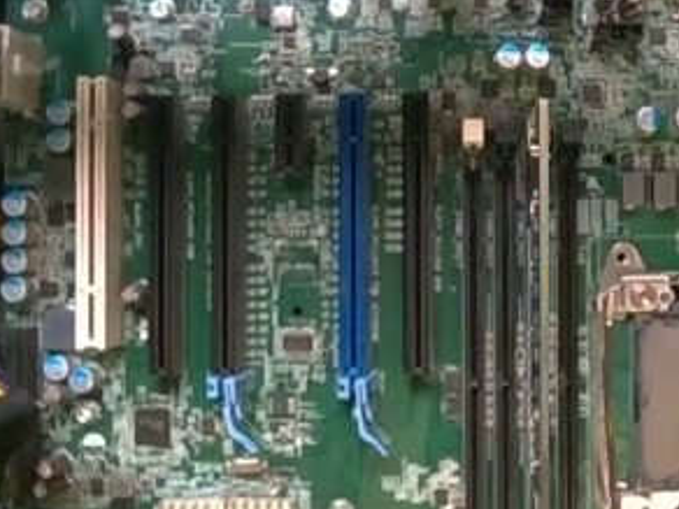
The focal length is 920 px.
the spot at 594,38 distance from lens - 11 in.
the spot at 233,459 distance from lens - 12 in.
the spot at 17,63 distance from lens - 12 in.
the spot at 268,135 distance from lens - 12 in.
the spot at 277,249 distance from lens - 12 in.
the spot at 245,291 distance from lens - 12 in.
